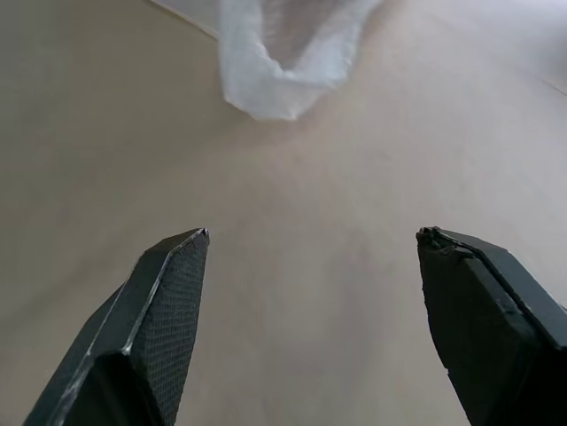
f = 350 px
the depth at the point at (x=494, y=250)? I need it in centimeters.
7.2 cm
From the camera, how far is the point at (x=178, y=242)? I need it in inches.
3.2 in
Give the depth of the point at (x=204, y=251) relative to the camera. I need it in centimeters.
9.8 cm
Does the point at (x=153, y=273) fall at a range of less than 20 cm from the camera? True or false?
true
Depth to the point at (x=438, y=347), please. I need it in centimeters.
8.4 cm
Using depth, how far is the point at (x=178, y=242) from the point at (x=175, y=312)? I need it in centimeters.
1.6 cm
